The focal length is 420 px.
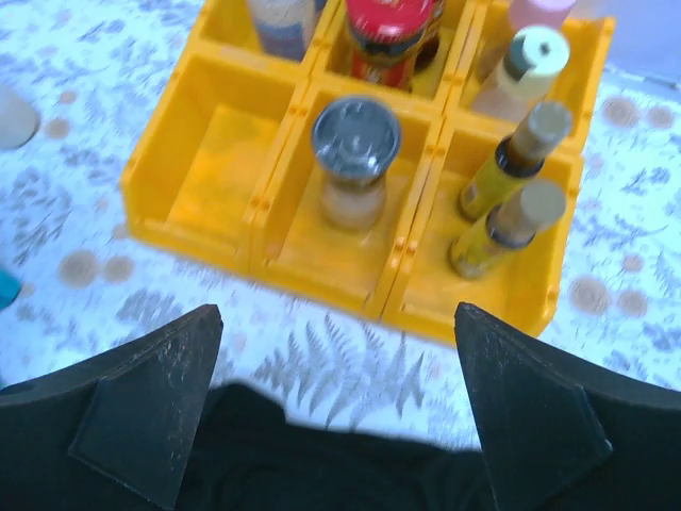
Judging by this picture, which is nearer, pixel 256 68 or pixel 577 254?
pixel 256 68

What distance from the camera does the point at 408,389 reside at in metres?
0.378

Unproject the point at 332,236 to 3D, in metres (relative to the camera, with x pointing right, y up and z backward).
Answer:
(-0.008, 0.023, -0.408)

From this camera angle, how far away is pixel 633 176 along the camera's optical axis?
419 millimetres

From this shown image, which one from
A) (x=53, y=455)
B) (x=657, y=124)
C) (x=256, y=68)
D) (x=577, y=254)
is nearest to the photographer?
(x=53, y=455)

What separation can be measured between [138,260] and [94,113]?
178 millimetres

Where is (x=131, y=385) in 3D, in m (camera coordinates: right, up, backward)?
(-0.044, -0.026, -0.087)

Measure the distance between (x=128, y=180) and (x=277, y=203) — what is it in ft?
0.414

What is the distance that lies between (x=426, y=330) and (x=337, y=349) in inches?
3.34

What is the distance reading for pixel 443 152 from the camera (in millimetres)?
344

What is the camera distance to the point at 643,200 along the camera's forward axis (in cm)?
41.2

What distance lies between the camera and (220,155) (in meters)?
0.431

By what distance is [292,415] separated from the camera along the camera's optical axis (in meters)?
0.375

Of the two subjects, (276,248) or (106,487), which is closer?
(106,487)

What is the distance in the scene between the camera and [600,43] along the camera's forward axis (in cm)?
36.4

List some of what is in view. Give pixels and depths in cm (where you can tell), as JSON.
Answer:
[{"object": "grey-lidded jar", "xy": [355, 154], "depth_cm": 28.4}, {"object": "pink-lidded jar", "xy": [532, 12]}, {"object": "cream-capped bottle", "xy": [521, 69], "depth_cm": 32.6}]

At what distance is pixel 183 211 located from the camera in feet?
1.373

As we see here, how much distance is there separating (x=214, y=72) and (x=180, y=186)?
0.115m
